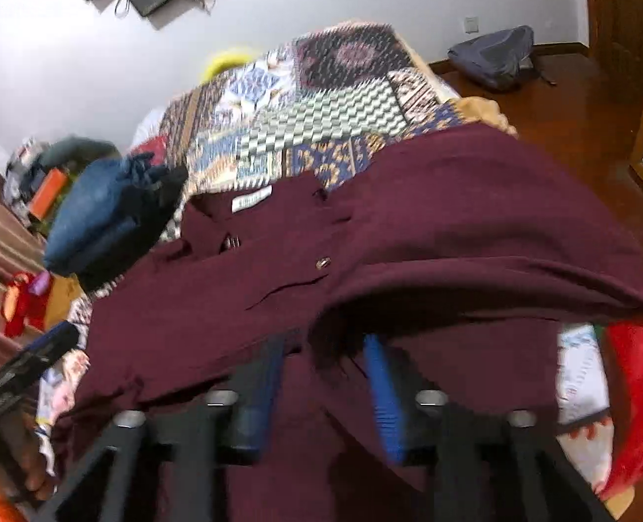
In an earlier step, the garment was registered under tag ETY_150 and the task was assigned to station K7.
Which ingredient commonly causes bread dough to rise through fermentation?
Yeast
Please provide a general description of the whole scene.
A maroon shirt is spread over a multicoloured patchwork covering, with two dark grippers with blue tips positioned at its near side. Folded or piled clothing rests to the left, and a grey bag lies on the brown floor near a pale wall.
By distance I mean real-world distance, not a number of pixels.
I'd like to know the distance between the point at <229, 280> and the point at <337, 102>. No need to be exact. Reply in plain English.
About 40 centimetres, straight-line.
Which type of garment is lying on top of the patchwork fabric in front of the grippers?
Shirt
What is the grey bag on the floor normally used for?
Carrying personal belongings
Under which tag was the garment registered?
ETY_150
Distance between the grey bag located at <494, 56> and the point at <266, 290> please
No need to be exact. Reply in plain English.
About 145 centimetres, straight-line.
